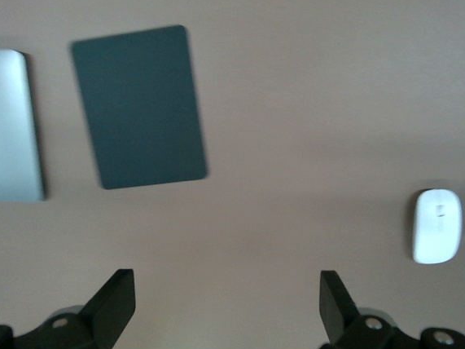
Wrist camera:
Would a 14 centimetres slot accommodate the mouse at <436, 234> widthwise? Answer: yes
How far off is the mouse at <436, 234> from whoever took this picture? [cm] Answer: 43.5 centimetres
